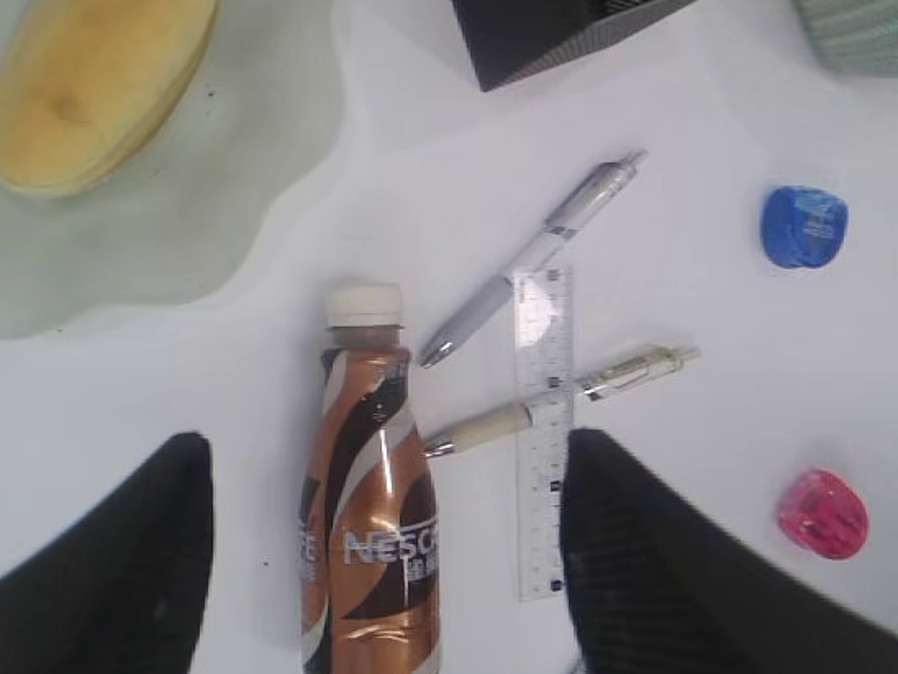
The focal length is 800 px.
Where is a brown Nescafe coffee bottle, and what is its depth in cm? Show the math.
Pixel: (367, 499)
Edges: (304, 491), (433, 489)
Span in pixels = √((433 − 304)² + (491 − 489)²) = 129 px
Real span ≈ 5.2 cm
Depth = focal length × real span / span in pixels = 800 × 5.2 / 129 = 32.2 cm
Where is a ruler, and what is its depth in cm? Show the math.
Pixel: (543, 304)
Edges: (542, 269), (548, 596)
Span in pixels = √((548 − 542)² + (596 − 269)²) = 327 px
Real span ≈ 15.3 cm
Depth = focal length × real span / span in pixels = 800 × 15.3 / 327 = 37.4 cm
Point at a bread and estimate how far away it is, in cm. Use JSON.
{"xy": [108, 41], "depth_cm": 27.5}
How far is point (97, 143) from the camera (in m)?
0.281
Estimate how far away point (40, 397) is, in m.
0.332
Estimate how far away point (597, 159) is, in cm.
38.6
